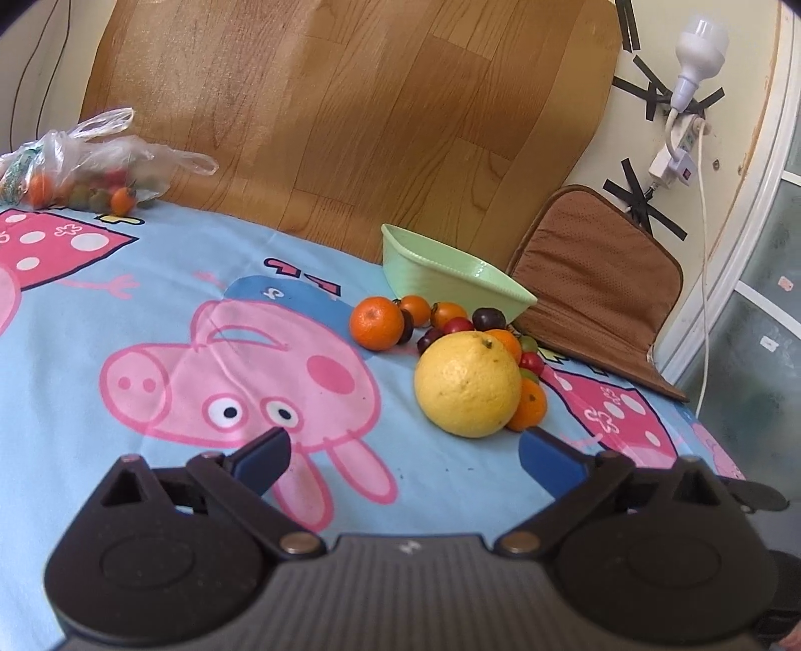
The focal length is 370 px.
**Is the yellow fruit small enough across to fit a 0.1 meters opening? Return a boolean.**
true

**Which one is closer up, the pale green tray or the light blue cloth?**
Pretty sure it's the light blue cloth.

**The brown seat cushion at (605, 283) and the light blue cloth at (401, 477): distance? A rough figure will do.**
Somewhere around 0.53 meters.

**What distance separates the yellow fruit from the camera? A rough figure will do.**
I'd say 0.20 meters.

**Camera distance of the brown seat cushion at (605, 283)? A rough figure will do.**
Maybe 0.56 meters.

